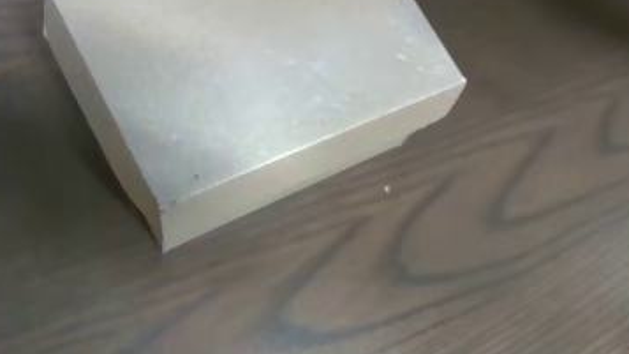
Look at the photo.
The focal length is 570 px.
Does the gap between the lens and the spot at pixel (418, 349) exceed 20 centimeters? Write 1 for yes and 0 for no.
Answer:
1
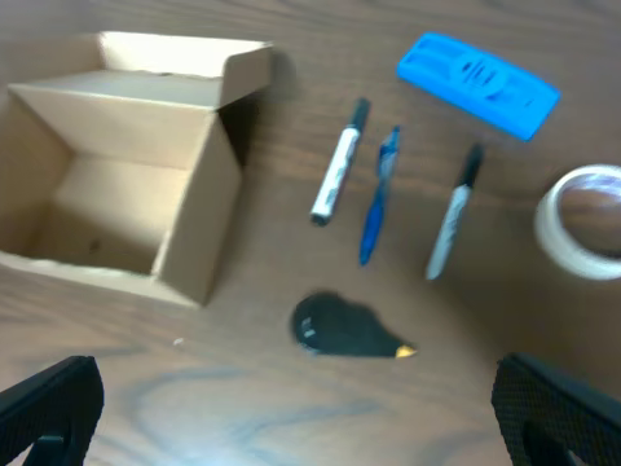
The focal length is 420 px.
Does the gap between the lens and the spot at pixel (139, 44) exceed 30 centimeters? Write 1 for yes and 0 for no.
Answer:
1
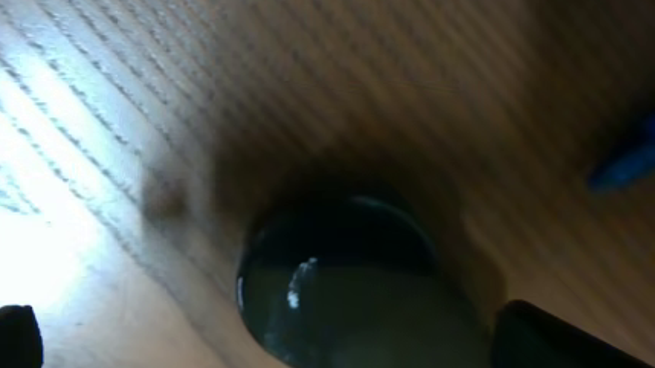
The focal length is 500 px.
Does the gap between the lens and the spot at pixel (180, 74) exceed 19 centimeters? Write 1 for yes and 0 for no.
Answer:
0
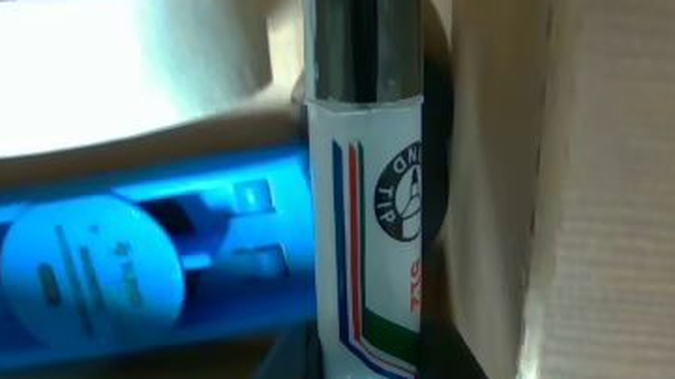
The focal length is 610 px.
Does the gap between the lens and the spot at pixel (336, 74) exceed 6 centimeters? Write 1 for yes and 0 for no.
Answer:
1
